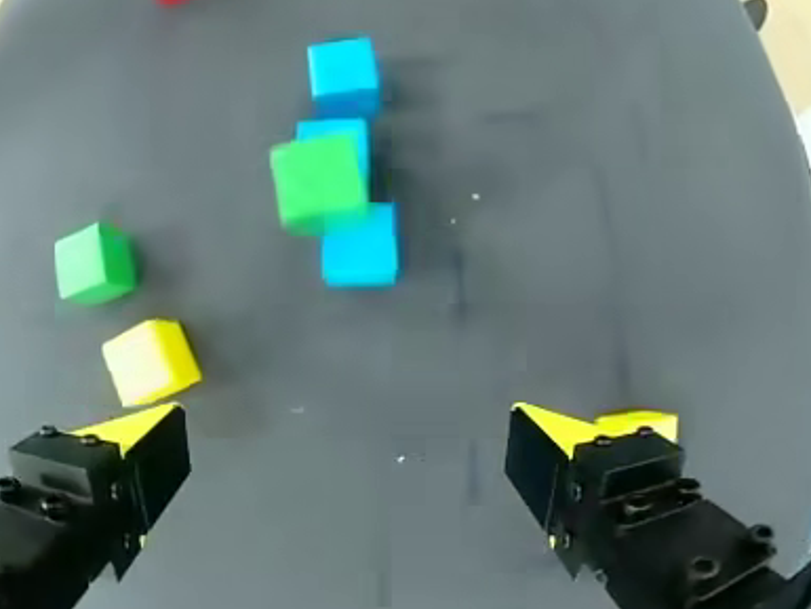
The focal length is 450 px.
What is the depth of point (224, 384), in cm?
19.8
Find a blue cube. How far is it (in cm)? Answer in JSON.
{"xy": [361, 249], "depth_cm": 17.7}
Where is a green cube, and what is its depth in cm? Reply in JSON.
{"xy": [319, 180], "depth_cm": 15.3}
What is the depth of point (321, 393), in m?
0.196
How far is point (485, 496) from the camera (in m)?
0.182
